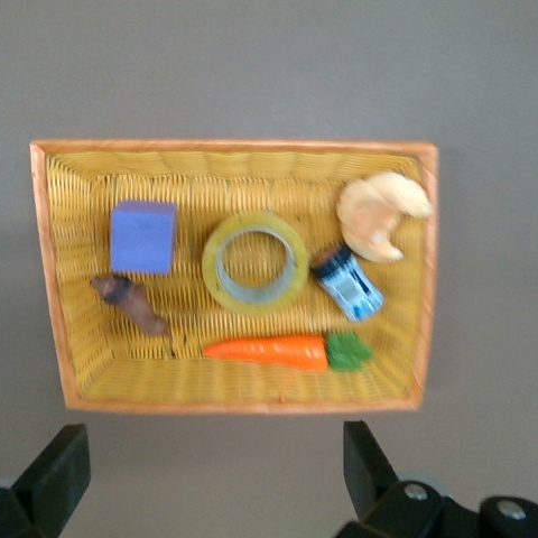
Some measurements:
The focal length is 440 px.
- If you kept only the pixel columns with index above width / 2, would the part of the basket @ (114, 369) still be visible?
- no
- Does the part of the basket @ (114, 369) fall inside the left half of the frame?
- yes
